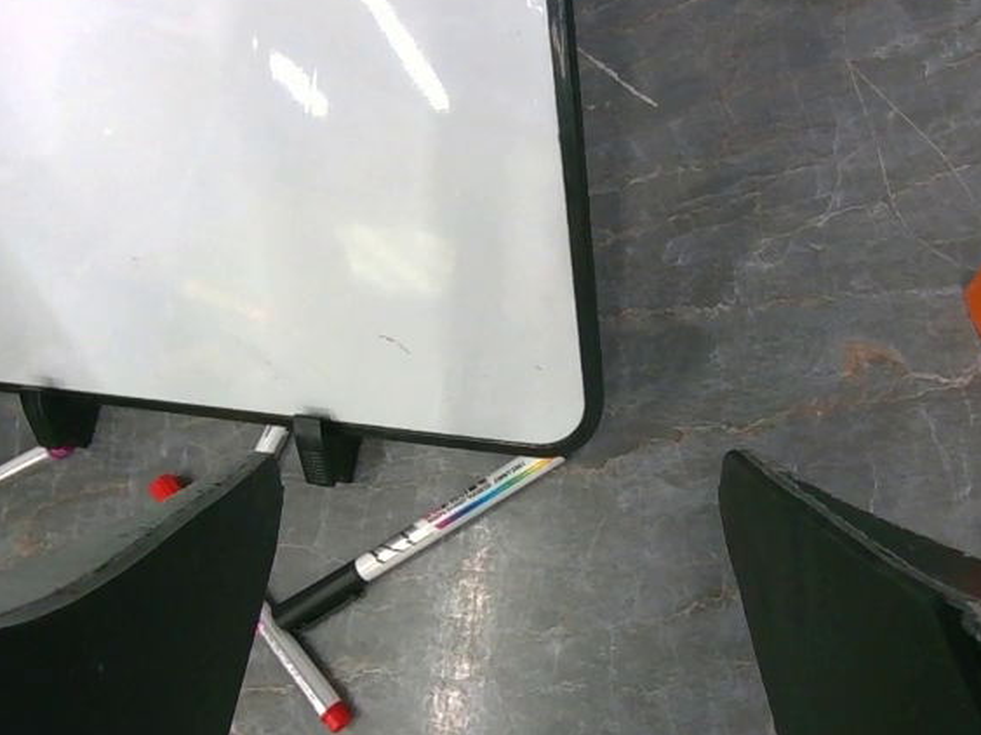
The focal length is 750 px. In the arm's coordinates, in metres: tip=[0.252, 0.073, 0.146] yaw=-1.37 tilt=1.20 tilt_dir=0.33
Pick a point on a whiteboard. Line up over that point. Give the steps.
Whiteboard: pixel (171, 185)
Where the gripper would land: (626, 530)
Gap right in the picture ≈ -0.135 m
Gap up in the picture ≈ 0.113 m
Picture right, in the arm's axes = (cos(yaw), sin(yaw)) = (cos(-1.37), sin(-1.37)) = (0.199, -0.980)
Picture up, in the arm's axes = (-sin(yaw), cos(yaw)) = (0.980, 0.199)
Move = gap right × picture right + gap up × picture up = -0.135 × (0.199, -0.980) + 0.113 × (0.980, 0.199) = (0.084, 0.155) m
New position = tip + move = (0.252, 0.073) + (0.084, 0.155) = (0.336, 0.228) m
Distance to move = √(0.084² + 0.155²) = 0.176 m
Lined up to begin with (within 0.02 m)? 0.176 ≥ 0.02, so no
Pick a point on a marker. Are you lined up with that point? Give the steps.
Marker: pixel (340, 586)
Where the gripper would land: (626, 530)
Gap right in the picture ≈ -0.112 m
Gap up in the picture ≈ -0.019 m
Picture right, in the arm's axes = (cos(yaw), sin(yaw)) = (cos(-1.37), sin(-1.37)) = (0.199, -0.980)
Picture up, in the arm's axes = (-sin(yaw), cos(yaw)) = (0.980, 0.199)
Move = gap right × picture right + gap up × picture up = -0.112 × (0.199, -0.980) + (-0.019) × (0.980, 0.199) = (-0.041, 0.106) m
New position = tip + move = (0.252, 0.073) + (-0.041, 0.106) = (0.211, 0.179) m
Distance to move = √((-0.041)² + 0.106²) = 0.114 m
Lined up (within 0.02 m)? 0.114 ≥ 0.02, so no
